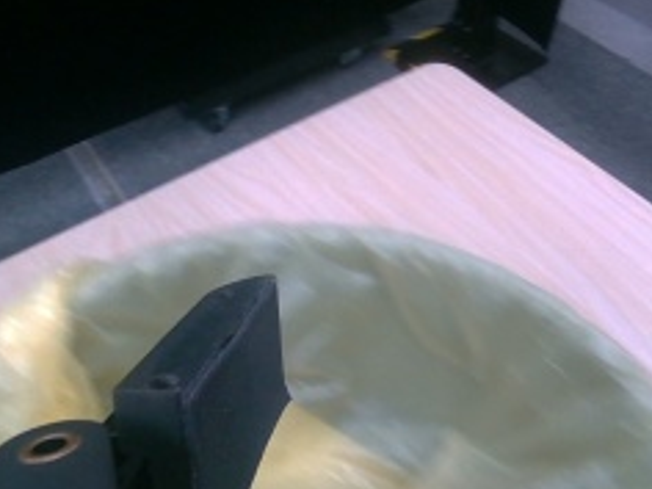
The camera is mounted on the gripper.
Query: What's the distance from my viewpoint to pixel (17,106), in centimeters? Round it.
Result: Somewhere near 122 centimeters.
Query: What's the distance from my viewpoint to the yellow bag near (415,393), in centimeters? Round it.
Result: Somewhere near 21 centimeters.
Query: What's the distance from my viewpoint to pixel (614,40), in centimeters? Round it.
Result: Somewhere near 164 centimeters.
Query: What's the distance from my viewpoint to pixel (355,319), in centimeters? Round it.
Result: Somewhere near 20 centimeters.
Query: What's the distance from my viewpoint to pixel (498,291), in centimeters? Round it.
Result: Somewhere near 17 centimeters.
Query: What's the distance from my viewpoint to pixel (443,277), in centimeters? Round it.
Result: Somewhere near 18 centimeters.
